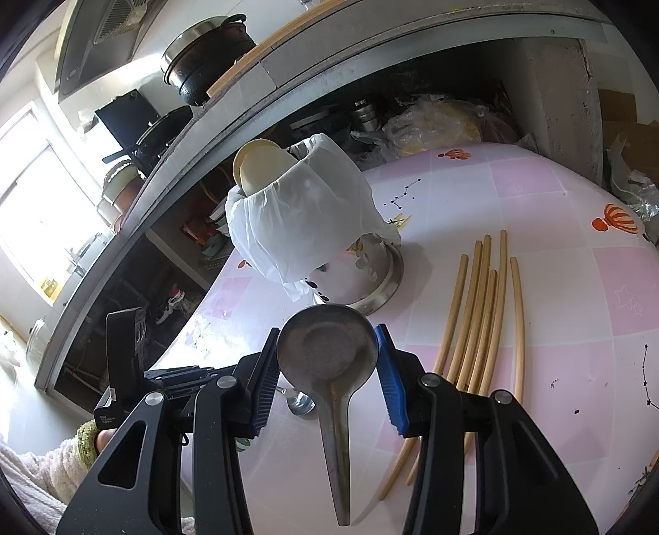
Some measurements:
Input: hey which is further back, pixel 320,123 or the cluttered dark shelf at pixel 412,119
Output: Looks like pixel 320,123.
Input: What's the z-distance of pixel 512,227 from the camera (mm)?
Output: Maybe 223mm.
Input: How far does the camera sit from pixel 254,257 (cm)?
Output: That's 21.3cm.
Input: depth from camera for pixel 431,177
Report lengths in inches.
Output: Roughly 14.2in from the viewpoint.
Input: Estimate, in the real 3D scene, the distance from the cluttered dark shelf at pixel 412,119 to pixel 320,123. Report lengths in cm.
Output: The distance is about 44.8cm.
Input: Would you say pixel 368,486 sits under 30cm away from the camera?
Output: yes
